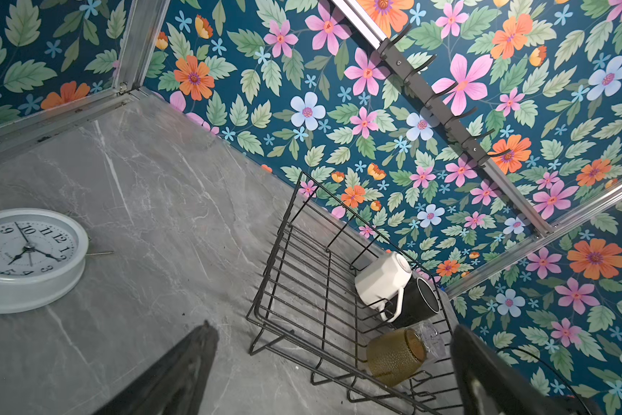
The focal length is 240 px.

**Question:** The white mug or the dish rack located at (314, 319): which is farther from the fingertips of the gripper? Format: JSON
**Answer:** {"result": "white mug"}

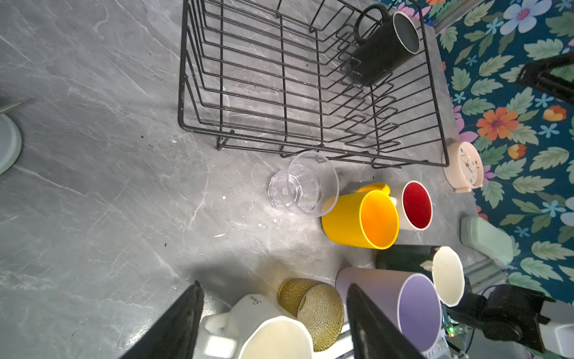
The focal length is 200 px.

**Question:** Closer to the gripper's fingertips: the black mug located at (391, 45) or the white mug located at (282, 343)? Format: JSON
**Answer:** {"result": "white mug"}

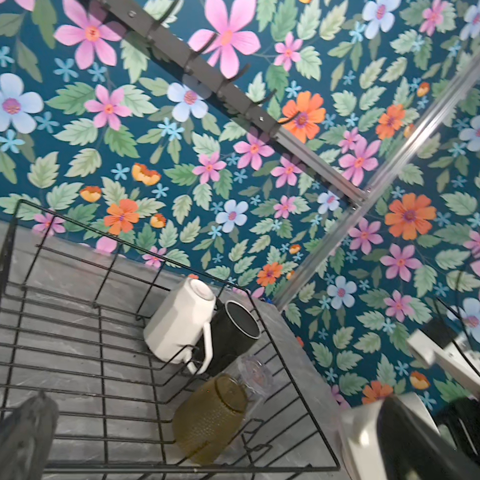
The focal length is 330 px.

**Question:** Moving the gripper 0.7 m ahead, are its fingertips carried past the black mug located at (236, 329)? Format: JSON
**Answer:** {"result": true}

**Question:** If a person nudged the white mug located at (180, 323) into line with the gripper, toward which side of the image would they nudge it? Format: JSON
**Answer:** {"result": "right"}

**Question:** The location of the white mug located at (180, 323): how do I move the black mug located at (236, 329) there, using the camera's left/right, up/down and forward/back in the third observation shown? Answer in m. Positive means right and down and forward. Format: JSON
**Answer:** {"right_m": -0.086, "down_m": -0.018, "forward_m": -0.035}

